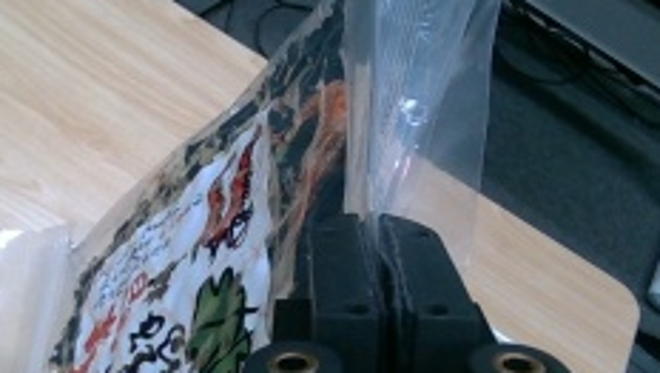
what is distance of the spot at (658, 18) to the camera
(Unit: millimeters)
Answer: 1420 millimeters
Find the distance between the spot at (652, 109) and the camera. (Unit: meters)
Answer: 1.830 meters
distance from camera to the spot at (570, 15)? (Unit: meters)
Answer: 1.540 meters
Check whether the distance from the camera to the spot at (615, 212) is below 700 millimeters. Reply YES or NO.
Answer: NO
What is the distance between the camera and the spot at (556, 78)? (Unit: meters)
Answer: 1.813 meters
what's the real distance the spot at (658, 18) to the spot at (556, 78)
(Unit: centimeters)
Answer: 40.7 centimeters
